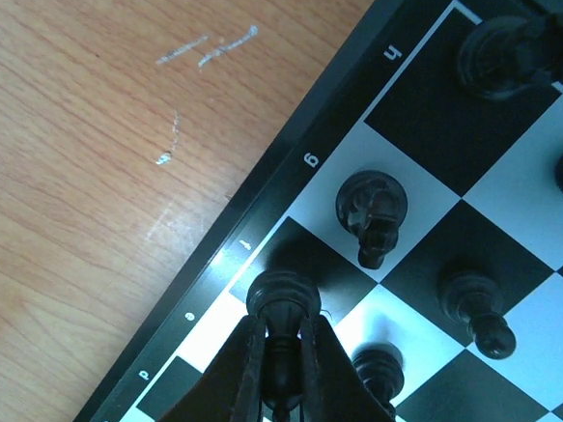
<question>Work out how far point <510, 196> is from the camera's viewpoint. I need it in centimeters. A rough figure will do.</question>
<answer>approximately 9 centimeters</answer>
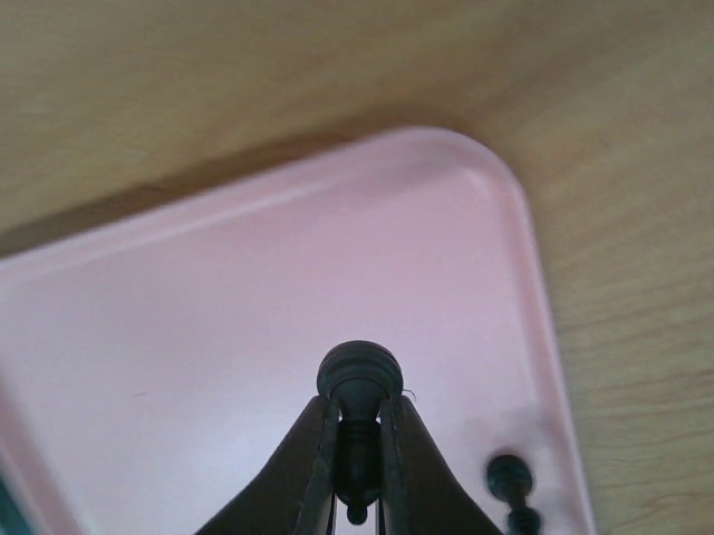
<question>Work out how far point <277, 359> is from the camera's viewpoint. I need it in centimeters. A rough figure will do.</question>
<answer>approximately 17 centimeters</answer>
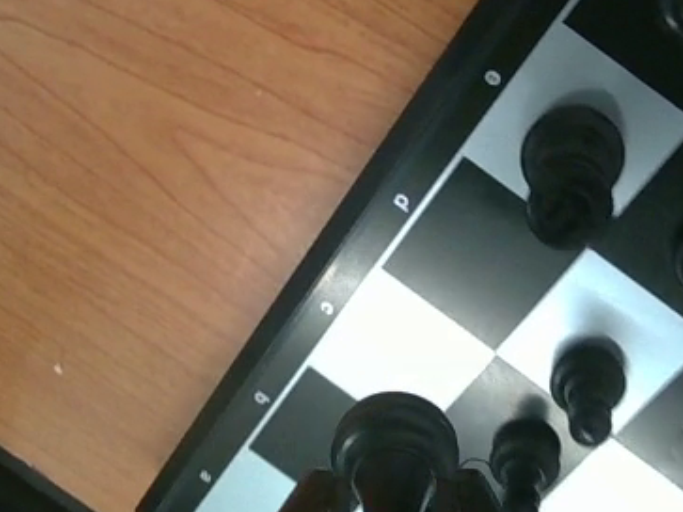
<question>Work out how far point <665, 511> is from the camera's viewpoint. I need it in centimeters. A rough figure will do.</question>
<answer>approximately 16 centimeters</answer>
